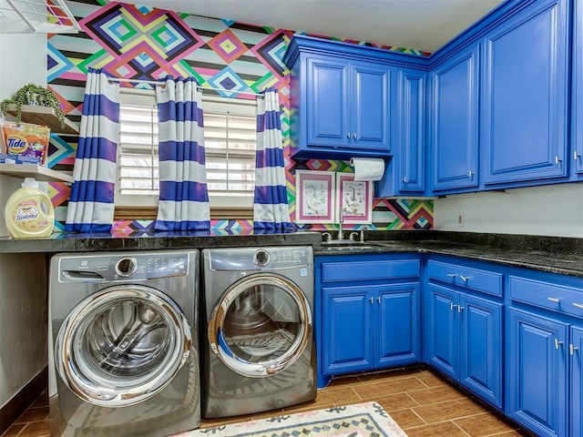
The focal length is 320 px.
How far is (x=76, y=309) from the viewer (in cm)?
149

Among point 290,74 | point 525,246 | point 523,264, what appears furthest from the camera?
point 290,74

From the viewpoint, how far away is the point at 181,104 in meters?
2.32

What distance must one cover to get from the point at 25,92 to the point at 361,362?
2560 millimetres

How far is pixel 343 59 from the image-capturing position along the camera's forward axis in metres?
2.44

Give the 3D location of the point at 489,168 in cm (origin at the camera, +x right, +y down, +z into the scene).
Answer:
(130, -33, 210)

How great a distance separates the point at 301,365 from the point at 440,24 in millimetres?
2718

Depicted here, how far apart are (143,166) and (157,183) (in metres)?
0.16

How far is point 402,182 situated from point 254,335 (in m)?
1.65

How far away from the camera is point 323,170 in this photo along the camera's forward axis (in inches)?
108

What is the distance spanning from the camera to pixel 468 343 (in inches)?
73.5

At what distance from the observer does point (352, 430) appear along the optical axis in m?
1.64

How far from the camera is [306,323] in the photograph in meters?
1.85

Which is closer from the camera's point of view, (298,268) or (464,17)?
(298,268)

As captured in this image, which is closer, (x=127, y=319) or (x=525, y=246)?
(x=127, y=319)

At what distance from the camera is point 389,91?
2529mm

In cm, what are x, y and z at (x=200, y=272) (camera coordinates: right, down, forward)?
(-48, 29, 171)

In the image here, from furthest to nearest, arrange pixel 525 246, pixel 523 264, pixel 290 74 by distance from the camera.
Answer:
pixel 290 74 > pixel 525 246 > pixel 523 264

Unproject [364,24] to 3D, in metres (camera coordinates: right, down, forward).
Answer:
(0.59, -1.55, 2.55)

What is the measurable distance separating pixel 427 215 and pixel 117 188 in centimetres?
266

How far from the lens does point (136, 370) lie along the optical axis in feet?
5.43

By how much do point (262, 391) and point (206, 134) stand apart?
6.06 feet
